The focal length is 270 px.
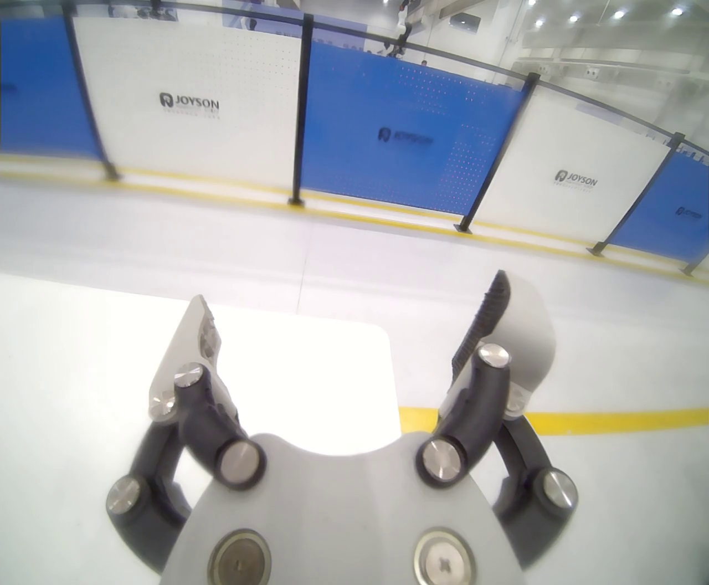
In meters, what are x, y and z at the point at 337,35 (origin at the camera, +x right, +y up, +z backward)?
(-0.061, 1.485, -1.530)

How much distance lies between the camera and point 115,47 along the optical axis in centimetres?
150.6

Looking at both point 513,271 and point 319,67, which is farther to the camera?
point 513,271

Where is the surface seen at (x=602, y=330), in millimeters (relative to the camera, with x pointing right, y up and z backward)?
(1617, -303, -1598)

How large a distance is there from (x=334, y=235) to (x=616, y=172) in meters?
2.374

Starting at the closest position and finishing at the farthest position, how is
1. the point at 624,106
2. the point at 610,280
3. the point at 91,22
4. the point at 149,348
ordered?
the point at 149,348 → the point at 91,22 → the point at 624,106 → the point at 610,280

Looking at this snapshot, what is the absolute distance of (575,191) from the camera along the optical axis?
2132 mm

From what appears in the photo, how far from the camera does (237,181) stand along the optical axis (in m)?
2.094

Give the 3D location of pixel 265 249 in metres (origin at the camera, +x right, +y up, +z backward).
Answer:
(-0.508, 0.205, -1.639)

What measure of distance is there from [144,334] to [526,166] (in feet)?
8.374

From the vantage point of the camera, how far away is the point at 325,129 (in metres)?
1.846

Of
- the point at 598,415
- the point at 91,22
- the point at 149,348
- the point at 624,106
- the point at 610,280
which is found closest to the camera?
the point at 149,348

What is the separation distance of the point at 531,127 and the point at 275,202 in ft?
6.454

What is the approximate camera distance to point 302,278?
1498 mm

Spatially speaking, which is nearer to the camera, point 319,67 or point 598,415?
point 598,415

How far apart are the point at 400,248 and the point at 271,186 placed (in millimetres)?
1139

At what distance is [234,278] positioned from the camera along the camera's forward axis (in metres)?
1.417

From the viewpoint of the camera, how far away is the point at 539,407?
113.6 centimetres

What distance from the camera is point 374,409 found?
37.9 centimetres

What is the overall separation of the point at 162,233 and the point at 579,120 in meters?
2.948

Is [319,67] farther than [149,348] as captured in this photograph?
Yes

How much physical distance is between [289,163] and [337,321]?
1847mm

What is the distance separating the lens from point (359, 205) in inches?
86.61
